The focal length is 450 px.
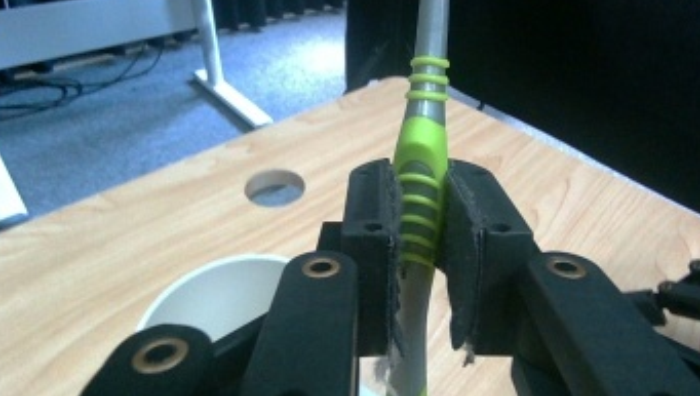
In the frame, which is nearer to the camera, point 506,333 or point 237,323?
point 506,333

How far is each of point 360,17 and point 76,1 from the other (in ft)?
2.819

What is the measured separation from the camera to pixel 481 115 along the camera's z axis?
1.590 feet

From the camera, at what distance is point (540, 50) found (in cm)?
115.9

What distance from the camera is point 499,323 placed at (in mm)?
80

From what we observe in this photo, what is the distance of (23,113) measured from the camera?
63.30 inches

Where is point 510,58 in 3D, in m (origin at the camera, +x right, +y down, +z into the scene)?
(0.459, -0.400, 1.238)

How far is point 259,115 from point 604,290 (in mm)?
1587

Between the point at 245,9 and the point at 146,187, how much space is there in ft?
6.931

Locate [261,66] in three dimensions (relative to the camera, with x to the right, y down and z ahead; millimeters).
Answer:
(-383, -576, 1958)

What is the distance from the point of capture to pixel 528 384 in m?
0.072

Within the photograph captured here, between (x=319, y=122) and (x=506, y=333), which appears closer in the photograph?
(x=506, y=333)

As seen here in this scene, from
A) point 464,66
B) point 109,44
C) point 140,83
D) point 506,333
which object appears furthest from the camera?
point 140,83

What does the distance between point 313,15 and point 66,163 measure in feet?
5.113

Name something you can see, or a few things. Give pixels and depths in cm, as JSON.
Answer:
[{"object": "toothbrush", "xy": [417, 193], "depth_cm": 9.8}, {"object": "white cup", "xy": [210, 294], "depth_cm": 19.4}]

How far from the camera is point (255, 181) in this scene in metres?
0.394

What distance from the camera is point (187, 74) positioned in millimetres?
1876

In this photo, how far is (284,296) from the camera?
2.63 inches
